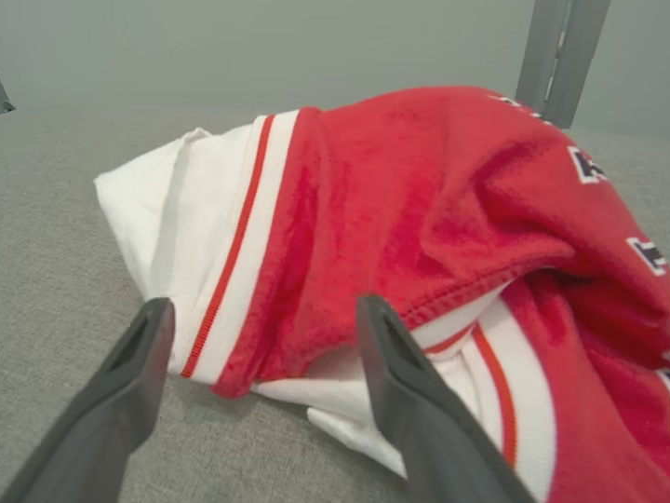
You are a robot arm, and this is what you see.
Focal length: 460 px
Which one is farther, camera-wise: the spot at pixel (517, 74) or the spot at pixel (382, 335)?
The spot at pixel (517, 74).
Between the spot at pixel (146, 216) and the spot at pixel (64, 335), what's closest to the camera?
The spot at pixel (146, 216).
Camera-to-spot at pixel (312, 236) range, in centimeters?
~16.1 cm.
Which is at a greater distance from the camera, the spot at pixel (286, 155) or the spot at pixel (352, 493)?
The spot at pixel (286, 155).
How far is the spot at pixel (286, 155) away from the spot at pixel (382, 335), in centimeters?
~10.0 cm.
